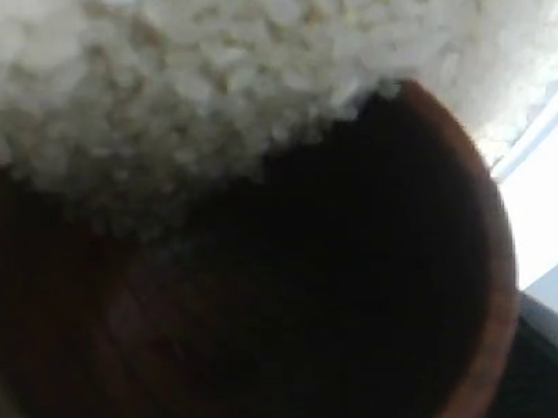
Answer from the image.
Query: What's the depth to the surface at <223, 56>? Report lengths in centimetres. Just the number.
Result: 8.8
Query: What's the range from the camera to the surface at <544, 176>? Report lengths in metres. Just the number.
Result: 0.262
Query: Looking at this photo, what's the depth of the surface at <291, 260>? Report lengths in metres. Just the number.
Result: 0.127
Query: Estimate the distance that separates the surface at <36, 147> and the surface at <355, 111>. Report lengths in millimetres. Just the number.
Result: 49
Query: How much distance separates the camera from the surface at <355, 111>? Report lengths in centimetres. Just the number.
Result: 10.7
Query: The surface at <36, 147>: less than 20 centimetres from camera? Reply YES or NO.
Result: YES.
